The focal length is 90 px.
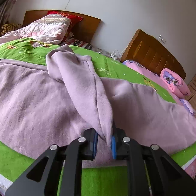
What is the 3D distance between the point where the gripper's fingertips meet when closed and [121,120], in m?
0.050

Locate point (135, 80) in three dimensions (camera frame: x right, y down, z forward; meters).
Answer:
(0.171, -0.082, 0.403)

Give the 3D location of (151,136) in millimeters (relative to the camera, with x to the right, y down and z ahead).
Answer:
(115, 85, 168)

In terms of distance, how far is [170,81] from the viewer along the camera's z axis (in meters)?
1.229

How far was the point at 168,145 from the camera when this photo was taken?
0.163 metres

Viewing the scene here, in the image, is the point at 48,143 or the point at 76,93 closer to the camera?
the point at 48,143

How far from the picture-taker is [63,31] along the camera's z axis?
2.629ft

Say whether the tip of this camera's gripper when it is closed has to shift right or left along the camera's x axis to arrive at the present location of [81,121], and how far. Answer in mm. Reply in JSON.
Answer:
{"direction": "left", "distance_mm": 34}

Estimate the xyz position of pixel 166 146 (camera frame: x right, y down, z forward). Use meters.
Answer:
(0.167, 0.120, 0.160)

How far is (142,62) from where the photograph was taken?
4.608ft

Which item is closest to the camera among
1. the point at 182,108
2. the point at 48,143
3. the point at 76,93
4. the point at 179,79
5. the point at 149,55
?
the point at 48,143

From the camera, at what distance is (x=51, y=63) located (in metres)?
0.184

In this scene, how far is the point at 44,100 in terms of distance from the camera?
0.129m

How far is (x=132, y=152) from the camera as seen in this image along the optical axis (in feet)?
0.196

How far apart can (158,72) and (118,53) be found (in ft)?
2.899

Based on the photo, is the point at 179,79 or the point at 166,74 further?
the point at 166,74

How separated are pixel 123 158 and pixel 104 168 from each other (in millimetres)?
67

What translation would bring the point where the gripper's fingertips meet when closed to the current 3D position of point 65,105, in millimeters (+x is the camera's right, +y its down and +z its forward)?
(-59, -26, 10)

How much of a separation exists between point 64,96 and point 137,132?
15.2cm

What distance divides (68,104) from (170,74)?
5.884 ft

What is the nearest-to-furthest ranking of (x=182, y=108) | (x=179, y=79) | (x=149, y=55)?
1. (x=182, y=108)
2. (x=179, y=79)
3. (x=149, y=55)

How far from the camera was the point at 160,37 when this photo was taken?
1185mm

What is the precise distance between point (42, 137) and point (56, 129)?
0.070 feet

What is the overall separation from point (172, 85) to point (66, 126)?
66.31 inches

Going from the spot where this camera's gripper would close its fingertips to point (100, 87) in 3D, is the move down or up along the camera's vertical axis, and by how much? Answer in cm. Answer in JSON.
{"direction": "up", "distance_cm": 5.3}

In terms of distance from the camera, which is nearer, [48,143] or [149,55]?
[48,143]

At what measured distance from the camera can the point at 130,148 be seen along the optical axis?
6.4 cm
